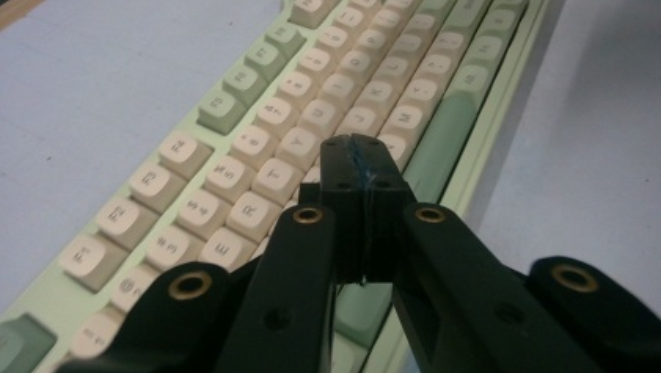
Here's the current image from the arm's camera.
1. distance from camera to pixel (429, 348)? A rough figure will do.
6 centimeters
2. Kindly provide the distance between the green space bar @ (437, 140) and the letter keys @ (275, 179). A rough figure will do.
7 centimeters
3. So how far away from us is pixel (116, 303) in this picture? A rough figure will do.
12 centimeters
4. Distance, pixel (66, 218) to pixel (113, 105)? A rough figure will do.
9 centimeters
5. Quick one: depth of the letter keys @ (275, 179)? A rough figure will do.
15 centimeters
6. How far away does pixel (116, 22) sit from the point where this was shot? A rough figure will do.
29 centimeters
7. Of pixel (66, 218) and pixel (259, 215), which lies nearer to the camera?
Pixel (259, 215)
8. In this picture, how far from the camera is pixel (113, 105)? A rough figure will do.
23 centimeters
